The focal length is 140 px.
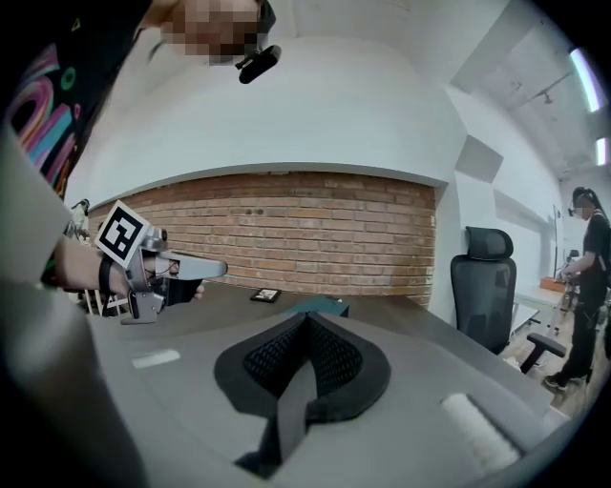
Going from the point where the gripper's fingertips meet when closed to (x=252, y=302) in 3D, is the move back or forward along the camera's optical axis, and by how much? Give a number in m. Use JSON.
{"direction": "forward", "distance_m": 0.504}

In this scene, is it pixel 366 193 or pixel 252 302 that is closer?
pixel 252 302

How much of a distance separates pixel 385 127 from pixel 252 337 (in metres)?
0.96

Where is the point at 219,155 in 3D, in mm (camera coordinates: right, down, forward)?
(-509, -498, 674)

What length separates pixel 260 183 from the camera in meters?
0.79

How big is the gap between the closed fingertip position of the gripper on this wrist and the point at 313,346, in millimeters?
29

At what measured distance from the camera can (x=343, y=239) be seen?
29.55 inches

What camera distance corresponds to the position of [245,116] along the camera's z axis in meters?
0.66

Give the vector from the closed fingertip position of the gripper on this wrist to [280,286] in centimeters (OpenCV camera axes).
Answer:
(-14.8, 19.0, 66.7)

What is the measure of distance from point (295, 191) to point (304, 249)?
326 millimetres

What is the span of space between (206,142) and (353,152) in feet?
2.88

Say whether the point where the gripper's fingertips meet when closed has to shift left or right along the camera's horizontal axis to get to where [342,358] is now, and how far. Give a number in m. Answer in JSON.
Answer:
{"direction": "right", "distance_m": 0.026}

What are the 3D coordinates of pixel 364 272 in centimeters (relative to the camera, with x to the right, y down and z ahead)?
(30.3, 15.9, 74.1)

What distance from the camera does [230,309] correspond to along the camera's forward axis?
0.53 meters

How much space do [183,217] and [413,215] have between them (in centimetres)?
150.7

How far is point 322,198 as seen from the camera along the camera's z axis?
0.76 metres

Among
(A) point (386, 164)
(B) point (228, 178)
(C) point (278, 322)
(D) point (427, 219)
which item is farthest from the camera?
(B) point (228, 178)

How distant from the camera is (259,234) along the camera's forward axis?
30.98 inches

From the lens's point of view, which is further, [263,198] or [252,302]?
[263,198]

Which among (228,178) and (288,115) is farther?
(228,178)

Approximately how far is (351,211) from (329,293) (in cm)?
46.0

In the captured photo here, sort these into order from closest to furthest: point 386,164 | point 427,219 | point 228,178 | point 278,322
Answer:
point 278,322 < point 386,164 < point 427,219 < point 228,178

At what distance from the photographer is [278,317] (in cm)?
9.7

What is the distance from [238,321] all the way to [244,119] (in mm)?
1046

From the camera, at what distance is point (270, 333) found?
76 millimetres

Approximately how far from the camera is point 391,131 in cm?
59.1

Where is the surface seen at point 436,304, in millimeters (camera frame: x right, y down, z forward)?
(754, 363, 639)
